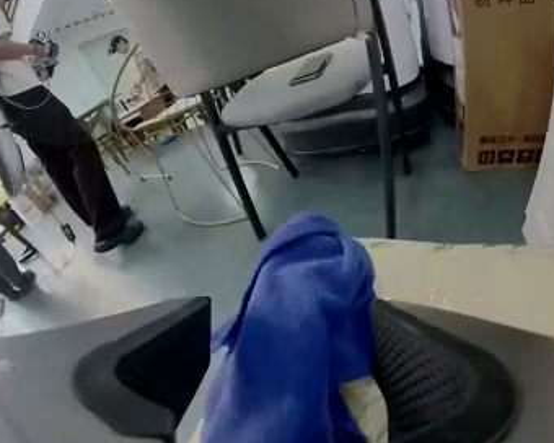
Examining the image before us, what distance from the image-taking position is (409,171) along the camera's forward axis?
77.2 cm

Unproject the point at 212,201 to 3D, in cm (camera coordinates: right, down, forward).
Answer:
(-31.1, -9.3, 117.2)

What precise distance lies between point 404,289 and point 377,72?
15.80 inches

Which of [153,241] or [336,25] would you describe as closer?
[336,25]

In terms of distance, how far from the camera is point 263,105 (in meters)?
0.51

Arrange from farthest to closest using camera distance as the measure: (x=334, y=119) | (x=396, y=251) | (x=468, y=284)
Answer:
(x=334, y=119), (x=396, y=251), (x=468, y=284)

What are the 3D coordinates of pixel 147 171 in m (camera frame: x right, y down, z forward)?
(-1.091, -0.388, 1.913)

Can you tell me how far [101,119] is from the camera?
202.2 cm

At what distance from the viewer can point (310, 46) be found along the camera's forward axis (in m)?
0.30

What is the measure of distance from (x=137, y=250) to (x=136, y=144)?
2171 millimetres

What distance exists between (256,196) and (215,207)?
0.677 ft

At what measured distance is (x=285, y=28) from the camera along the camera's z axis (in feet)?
0.89

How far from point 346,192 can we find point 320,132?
0.25m

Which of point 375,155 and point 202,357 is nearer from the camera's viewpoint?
point 202,357

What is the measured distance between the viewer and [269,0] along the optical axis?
0.24 meters

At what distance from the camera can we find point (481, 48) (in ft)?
1.29

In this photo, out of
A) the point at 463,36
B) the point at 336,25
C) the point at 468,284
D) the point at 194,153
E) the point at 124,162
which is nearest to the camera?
the point at 468,284

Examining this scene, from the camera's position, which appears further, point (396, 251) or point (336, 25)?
point (336, 25)

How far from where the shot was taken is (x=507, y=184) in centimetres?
56.3

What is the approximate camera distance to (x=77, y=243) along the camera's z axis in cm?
150.1

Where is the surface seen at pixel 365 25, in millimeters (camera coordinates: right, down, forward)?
(142, -307, 301)

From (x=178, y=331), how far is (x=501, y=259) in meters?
0.17

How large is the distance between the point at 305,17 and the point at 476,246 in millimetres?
337
